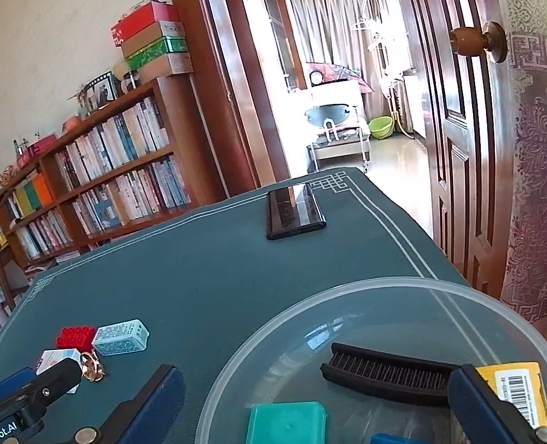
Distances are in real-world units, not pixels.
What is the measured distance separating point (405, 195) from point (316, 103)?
229.9 centimetres

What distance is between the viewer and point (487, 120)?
0.486 m

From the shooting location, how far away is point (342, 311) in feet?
0.729

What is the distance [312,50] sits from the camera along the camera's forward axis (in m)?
4.277

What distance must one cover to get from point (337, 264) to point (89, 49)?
154.4 cm

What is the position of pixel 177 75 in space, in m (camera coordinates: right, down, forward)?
(-0.374, -0.562, 1.082)

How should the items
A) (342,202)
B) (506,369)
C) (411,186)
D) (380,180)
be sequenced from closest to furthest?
(506,369) < (342,202) < (411,186) < (380,180)

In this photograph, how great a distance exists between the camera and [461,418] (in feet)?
0.243

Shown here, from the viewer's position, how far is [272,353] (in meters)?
0.212

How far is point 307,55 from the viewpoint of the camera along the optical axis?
4312 mm

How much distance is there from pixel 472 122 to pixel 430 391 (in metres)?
0.623

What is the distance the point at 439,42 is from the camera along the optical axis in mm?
654

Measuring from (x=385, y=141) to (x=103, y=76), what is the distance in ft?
11.405

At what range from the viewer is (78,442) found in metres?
0.056

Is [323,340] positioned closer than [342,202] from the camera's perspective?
Yes

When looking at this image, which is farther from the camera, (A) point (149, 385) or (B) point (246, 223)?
(B) point (246, 223)

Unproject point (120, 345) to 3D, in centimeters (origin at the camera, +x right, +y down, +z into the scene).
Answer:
(-16.4, 12.0, 28.9)

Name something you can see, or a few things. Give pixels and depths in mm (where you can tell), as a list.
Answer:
- yellow box (521,388): 99 mm
- teal case (286,430): 160 mm
- black comb (390,381): 168 mm
- clear plastic bowl (374,285)
